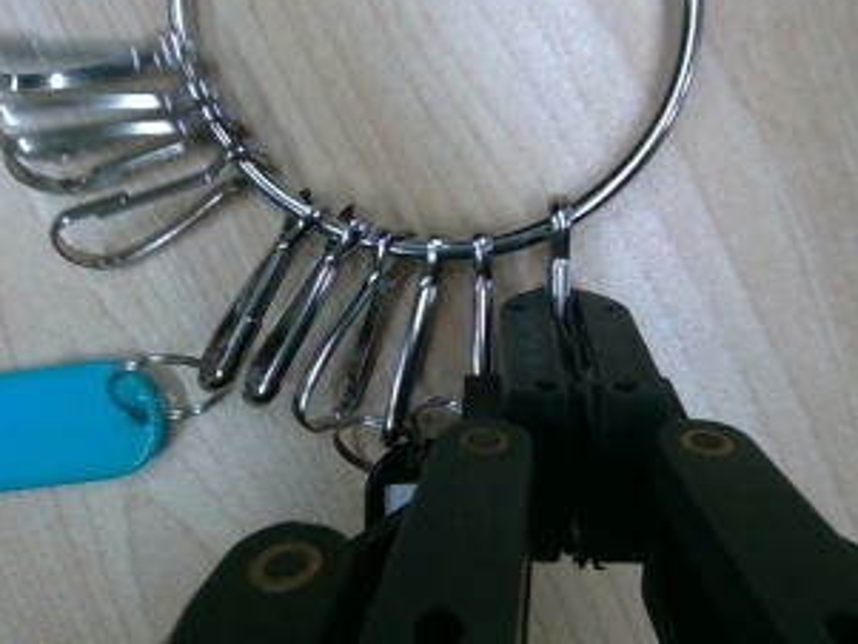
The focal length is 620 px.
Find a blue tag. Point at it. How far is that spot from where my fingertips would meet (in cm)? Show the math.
Where the fingertips would meet: at (555, 337), depth ≈ 11.2 cm
Blue tag: at (61, 423), depth ≈ 11.0 cm
Ahead = object depth - fingertip depth = 11.0 - 11.2 = -0.2 cm
Right of the fingertips ≈ -8.8 cm
Down from the fingertips ≈ 1.5 cm
Total distance = sqrt(ahead^2 + right^2 + down^2) = sqrt((-0.2)^2 + (-8.8)^2 + 1.5^2) = 8.9 cm
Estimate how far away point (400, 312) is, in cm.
11.5
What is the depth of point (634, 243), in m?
0.11
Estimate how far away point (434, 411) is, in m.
0.12
